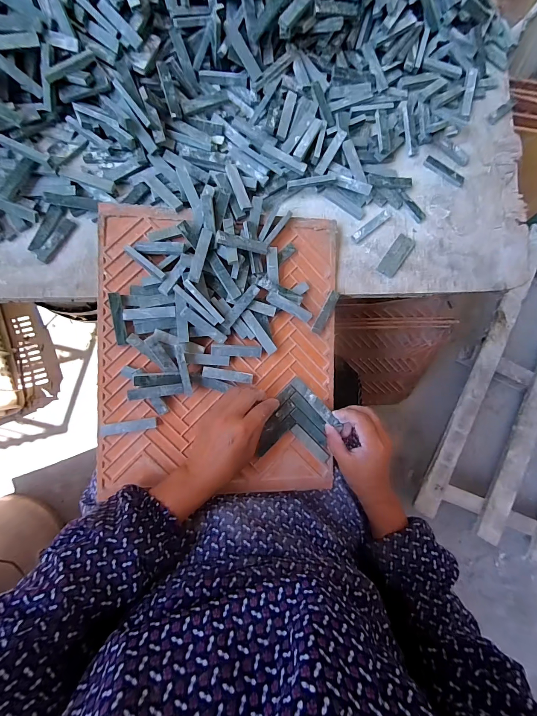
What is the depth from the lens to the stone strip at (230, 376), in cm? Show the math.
Opposite edges: (201, 371), (253, 380)
Real size across the view ≈ 6.6 cm
Size in pixels = √((253 − 201)² + (380 − 371)²) = 53 px
Focal length ≈ 310 px
Depth = focal length × real size ÷ size in pixels = 310 × 6.6 ÷ 53 = 38.6 cm
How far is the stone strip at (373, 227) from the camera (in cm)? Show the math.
Opposite edges: (353, 241), (389, 211)
Real size across the view ≈ 6.3 cm
Size in pixels = √((389 − 353)² + (241 − 211)²) = 47 px
Depth = focal length × real size ÷ size in pixels = 310 × 6.3 ÷ 47 = 41.6 cm
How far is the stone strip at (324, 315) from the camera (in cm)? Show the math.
Opposite edges: (337, 292), (314, 332)
Real size across the view ≈ 6.1 cm
Size in pixels = √((337 − 314)² + (332 − 292)²) = 46 px
Depth = focal length × real size ÷ size in pixels = 310 × 6.1 ÷ 46 = 41.1 cm
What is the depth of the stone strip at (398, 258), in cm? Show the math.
Opposite edges: (409, 237), (383, 275)
Real size across the view ≈ 6.3 cm
Size in pixels = √((409 − 383)² + (275 − 237)²) = 46 px
Depth = focal length × real size ÷ size in pixels = 310 × 6.3 ÷ 46 = 42.5 cm
